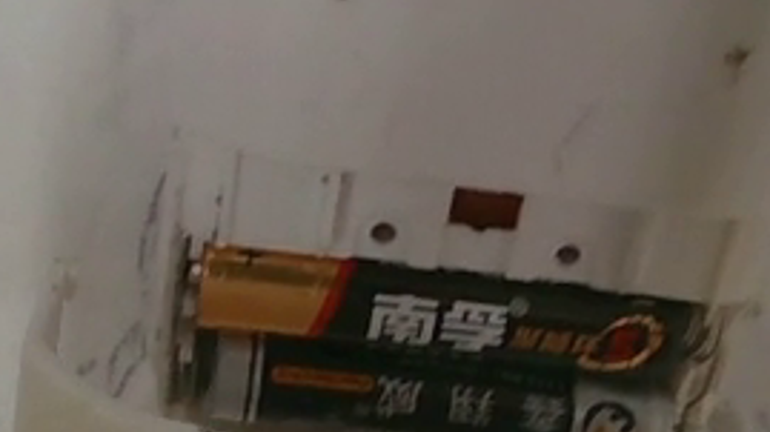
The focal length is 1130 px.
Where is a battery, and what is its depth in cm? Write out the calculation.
Position in the image: (548, 413)
Endpoints: (206, 369), (671, 428)
Size in pixels = sqrt((671 - 206)**2 + (428 - 369)**2) = 469 px
Real size ~ 4.2 cm
Depth = focal length * real size / size in pixels = 1130 * 4.2 / 469 = 10.1 cm
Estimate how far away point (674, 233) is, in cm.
9.1
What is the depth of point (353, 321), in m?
0.10
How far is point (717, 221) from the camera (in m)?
0.09
